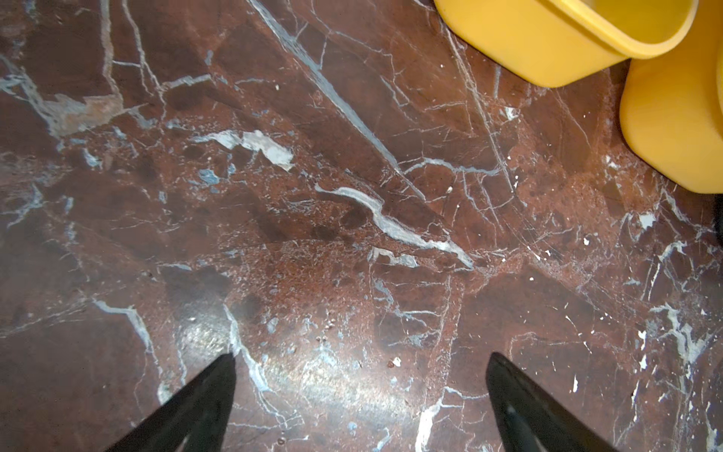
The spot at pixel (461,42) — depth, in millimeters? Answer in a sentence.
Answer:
The z-distance from the camera to the spot at pixel (461,42) is 189 millimeters.
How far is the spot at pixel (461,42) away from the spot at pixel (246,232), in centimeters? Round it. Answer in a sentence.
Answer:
The actual distance between the spot at pixel (461,42) and the spot at pixel (246,232) is close to 20 centimeters.
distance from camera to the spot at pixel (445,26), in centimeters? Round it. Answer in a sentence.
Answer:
The range from the camera to the spot at pixel (445,26) is 19 centimeters.
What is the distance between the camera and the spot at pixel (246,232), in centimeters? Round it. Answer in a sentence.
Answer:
In camera coordinates, the spot at pixel (246,232) has a depth of 15 centimeters.
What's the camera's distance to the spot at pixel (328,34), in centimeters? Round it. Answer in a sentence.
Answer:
From the viewpoint of this photo, the spot at pixel (328,34) is 17 centimeters away.
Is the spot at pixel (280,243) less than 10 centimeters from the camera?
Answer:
No
